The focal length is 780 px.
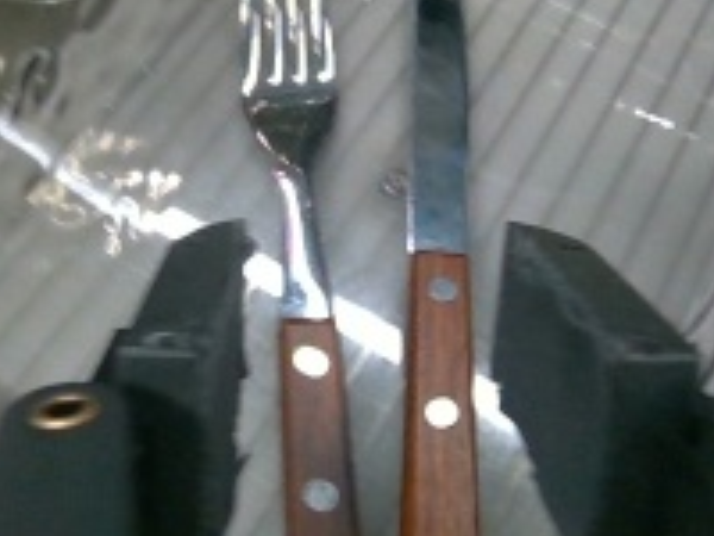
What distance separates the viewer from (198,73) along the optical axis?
198mm

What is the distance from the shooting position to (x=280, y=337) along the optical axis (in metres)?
0.169

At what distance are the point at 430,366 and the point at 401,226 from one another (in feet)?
0.125

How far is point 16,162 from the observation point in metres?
0.183

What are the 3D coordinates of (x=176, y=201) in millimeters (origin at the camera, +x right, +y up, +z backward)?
(-44, 16, -185)

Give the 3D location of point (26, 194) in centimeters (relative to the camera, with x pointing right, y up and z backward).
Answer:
(-8.0, 1.8, -18.2)

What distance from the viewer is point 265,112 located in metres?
0.194

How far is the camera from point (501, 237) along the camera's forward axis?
18.8 cm

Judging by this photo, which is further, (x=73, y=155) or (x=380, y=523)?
(x=73, y=155)

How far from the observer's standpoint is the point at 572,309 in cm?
8.1

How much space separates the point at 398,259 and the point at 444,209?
1.6cm

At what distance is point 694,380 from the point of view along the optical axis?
72mm

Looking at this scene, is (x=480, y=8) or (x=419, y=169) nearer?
(x=419, y=169)

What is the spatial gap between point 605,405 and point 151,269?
0.127m

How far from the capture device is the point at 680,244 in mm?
190

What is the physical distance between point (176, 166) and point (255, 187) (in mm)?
20

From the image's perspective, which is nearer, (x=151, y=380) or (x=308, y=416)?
(x=151, y=380)
